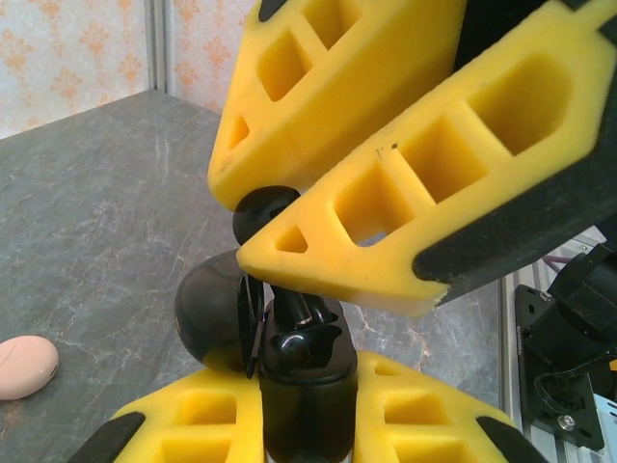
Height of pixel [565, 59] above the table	307 mm
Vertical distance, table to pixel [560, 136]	300 mm
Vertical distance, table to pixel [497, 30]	304 mm
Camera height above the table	312 mm
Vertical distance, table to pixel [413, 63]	297 mm
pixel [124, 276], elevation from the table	0 mm
